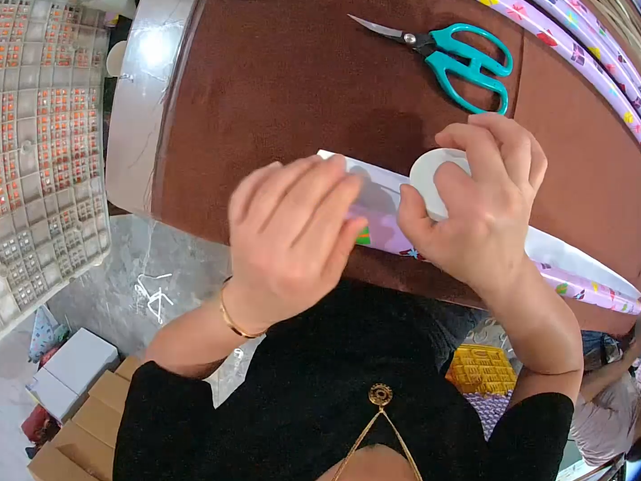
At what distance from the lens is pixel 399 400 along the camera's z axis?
0.46 meters

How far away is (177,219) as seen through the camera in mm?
241

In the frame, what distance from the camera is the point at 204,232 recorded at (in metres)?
0.24

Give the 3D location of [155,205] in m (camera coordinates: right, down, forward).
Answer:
(-0.163, -0.034, 0.236)

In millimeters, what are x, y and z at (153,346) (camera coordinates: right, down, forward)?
(-187, 125, 256)

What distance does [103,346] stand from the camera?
1371mm

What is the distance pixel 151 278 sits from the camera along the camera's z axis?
121.0 cm

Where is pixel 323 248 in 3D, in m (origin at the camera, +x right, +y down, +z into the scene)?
(0.002, 0.005, 0.169)

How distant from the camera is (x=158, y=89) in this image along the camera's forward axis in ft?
0.64

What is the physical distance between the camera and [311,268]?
16.8 cm

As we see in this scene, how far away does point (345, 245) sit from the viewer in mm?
181

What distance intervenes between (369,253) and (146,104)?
0.27 metres

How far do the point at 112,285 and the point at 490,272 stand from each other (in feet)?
5.74

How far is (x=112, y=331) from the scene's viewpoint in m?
1.41
